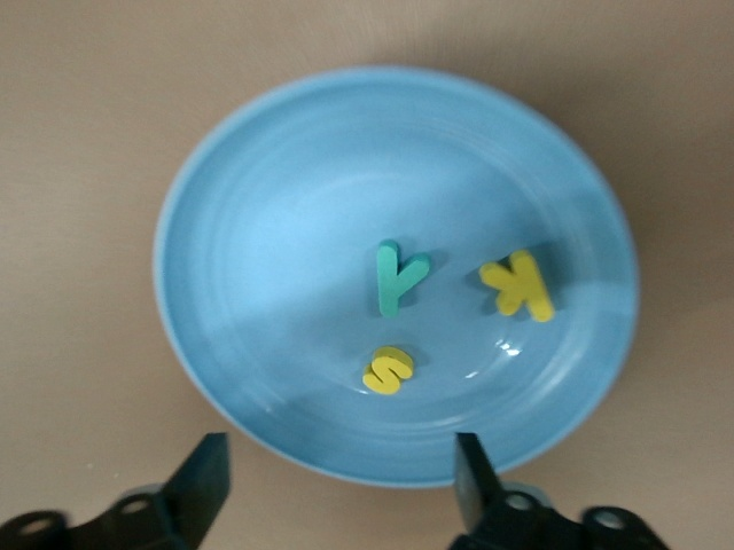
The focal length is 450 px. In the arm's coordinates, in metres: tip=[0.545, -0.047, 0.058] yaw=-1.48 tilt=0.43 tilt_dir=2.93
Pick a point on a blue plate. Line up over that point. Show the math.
Blue plate: pixel (345, 160)
Where the gripper would land: (365, 348)
Offset right in the image ≈ -0.007 m
Offset up in the image ≈ 0.091 m
Image right, in the arm's axes = (cos(yaw), sin(yaw)) = (cos(-1.48), sin(-1.48)) = (0.091, -0.996)
Image up, in the arm's axes = (-sin(yaw), cos(yaw)) = (0.996, 0.091)
Move = offset right · image right + offset up · image up = -0.007 · (0.091, -0.996) + 0.091 · (0.996, 0.091) = (0.090, 0.015) m
Target = tip + move = (0.545, -0.047) + (0.090, 0.015) = (0.635, -0.032) m
Length of the move = √(0.090² + 0.015²) = 0.091 m
Lined up before moving (within 0.02 m)? 0.091 ≥ 0.02, so no
